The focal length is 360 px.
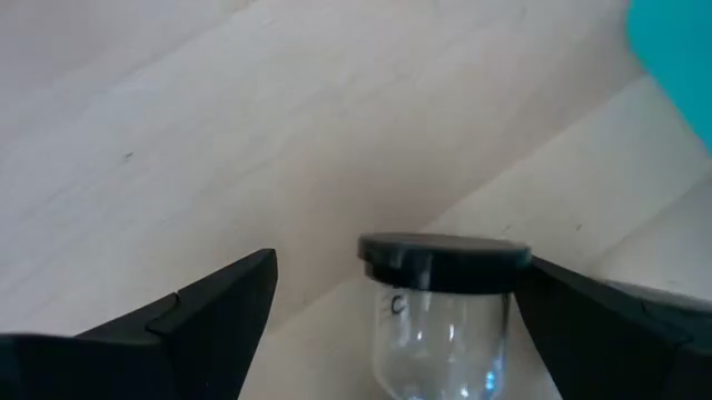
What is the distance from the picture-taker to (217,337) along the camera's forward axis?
73 millimetres

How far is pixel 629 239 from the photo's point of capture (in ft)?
0.449

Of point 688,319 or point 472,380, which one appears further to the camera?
point 472,380

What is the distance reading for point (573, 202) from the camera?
0.134m

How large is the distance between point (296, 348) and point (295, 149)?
0.220 feet

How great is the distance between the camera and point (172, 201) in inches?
4.58

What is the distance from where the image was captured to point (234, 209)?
119 millimetres

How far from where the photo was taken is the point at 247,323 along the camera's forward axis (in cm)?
8.7

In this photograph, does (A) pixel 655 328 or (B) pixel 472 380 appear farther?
(B) pixel 472 380

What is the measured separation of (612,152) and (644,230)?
0.108ft

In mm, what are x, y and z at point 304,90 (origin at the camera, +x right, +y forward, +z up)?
(-19, 121, 38)

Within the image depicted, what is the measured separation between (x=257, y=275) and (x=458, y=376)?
0.062 m

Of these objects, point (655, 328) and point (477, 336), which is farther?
point (477, 336)

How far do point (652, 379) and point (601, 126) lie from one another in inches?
4.11

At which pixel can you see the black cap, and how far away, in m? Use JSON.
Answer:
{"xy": [445, 250], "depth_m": 0.084}

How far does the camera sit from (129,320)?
0.063 meters

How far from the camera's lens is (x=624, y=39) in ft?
0.447

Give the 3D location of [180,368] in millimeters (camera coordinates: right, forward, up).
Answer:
(-31, 62, -29)
